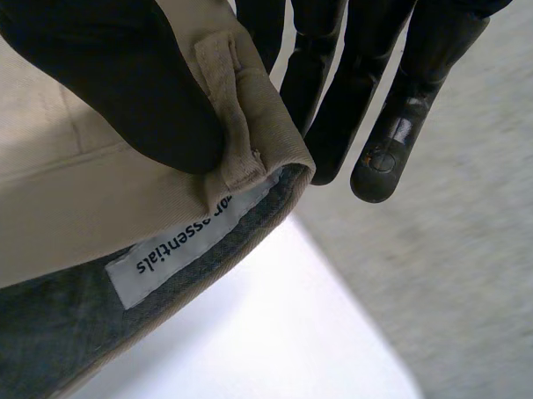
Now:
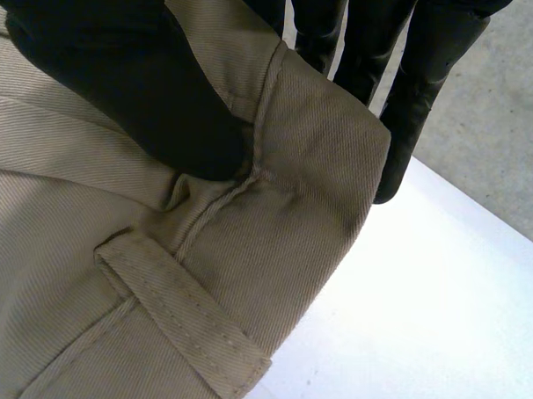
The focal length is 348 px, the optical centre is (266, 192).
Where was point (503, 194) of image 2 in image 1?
[359, 278]
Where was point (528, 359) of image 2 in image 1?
out of view
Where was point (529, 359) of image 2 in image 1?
out of view
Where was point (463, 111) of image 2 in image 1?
[343, 200]
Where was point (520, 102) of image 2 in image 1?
[385, 207]
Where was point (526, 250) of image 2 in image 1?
[355, 331]
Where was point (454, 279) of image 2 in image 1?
[235, 350]
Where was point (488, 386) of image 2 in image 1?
out of view
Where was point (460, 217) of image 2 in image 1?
[300, 292]
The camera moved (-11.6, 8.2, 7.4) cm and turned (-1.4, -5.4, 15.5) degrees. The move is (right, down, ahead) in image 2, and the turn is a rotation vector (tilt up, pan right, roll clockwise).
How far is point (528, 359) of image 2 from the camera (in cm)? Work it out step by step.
Match in image 1: out of view, so can't triangulate
Depth ~ 25.7 cm
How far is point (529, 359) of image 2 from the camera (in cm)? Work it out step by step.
Match in image 1: out of view, so can't triangulate
Depth ~ 25.8 cm
